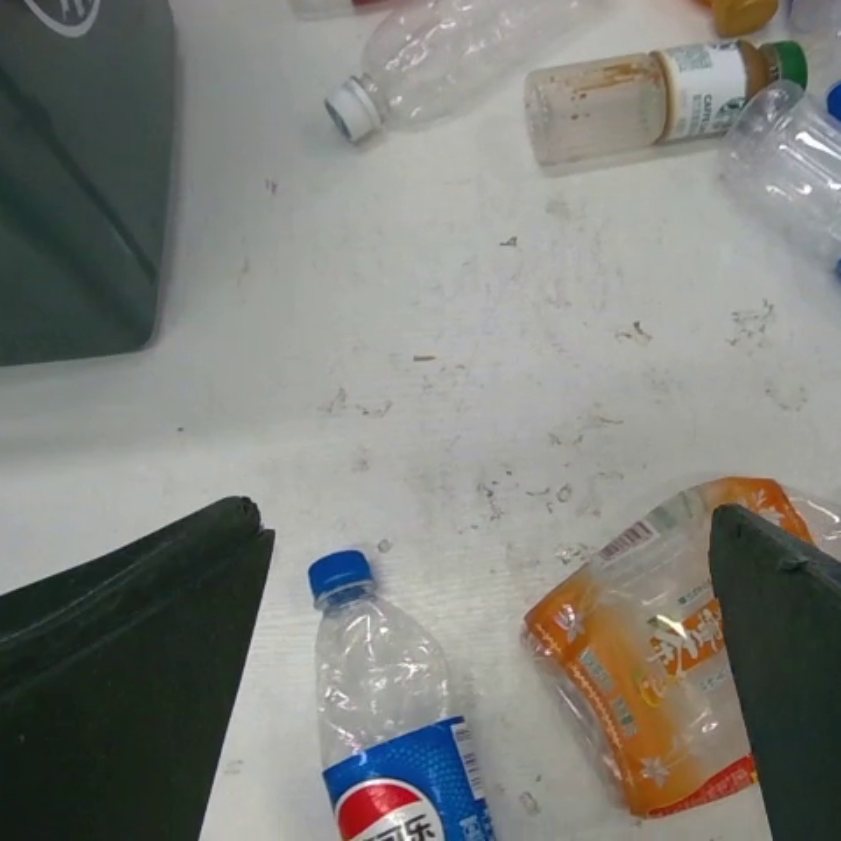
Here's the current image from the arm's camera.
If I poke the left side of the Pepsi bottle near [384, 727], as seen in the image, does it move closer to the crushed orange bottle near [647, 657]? yes
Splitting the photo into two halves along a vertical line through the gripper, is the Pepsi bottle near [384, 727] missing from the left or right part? right
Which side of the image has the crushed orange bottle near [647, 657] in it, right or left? right
